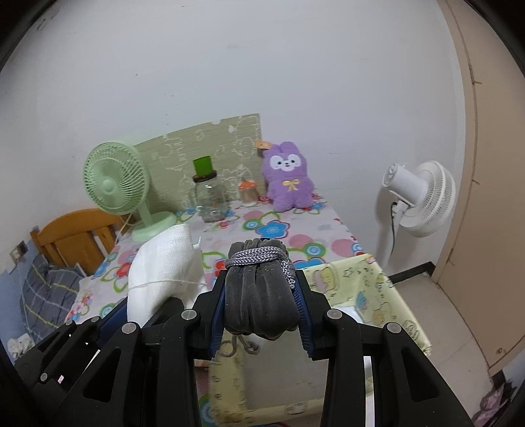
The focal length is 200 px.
Should I tell a person facing the camera to turn to their right from the purple plush rabbit at (290, 187) to find the green fan at (115, 174)?
yes
Measuring x from the photo's centre, increasing to the right, is the green fan at (115, 174)'s horizontal error negative or positive?
negative
To give the purple plush rabbit at (290, 187) more sideways clearance from the white fan at (425, 193), which way should the purple plush rabbit at (290, 187) be slid in the image, left or right?
left
